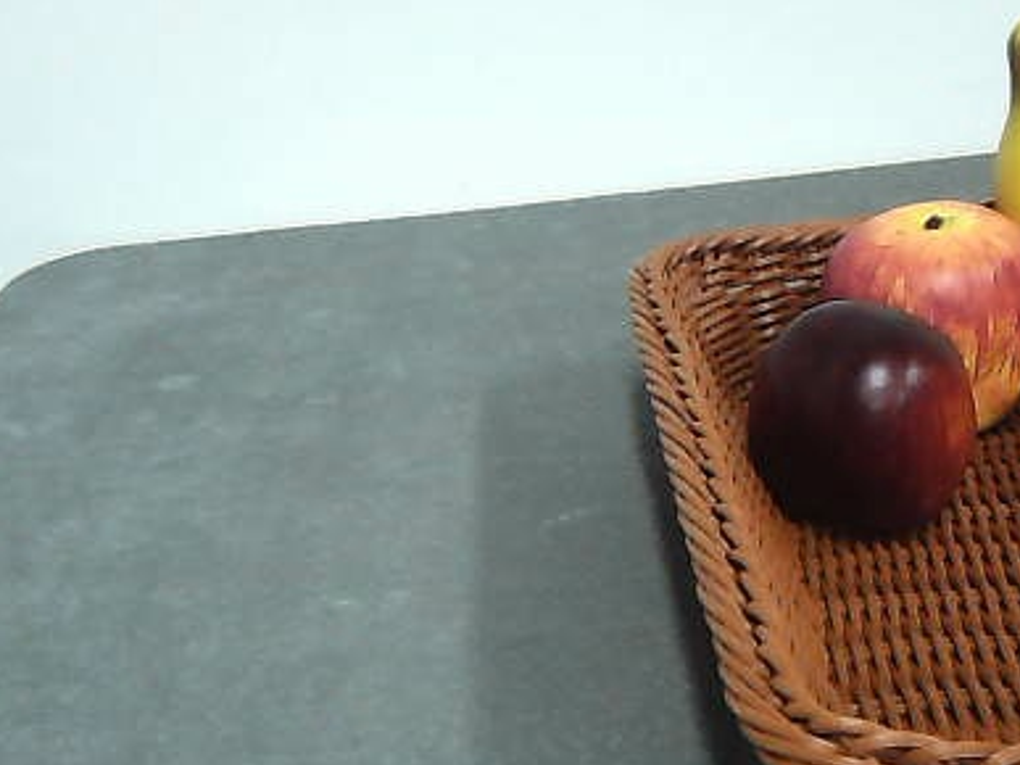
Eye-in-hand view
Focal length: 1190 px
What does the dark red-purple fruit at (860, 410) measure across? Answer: 6.1 cm, roughly.
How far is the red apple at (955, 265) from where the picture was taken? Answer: Looks like 35.9 cm.
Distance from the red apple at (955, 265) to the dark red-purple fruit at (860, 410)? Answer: It's about 6.9 cm.
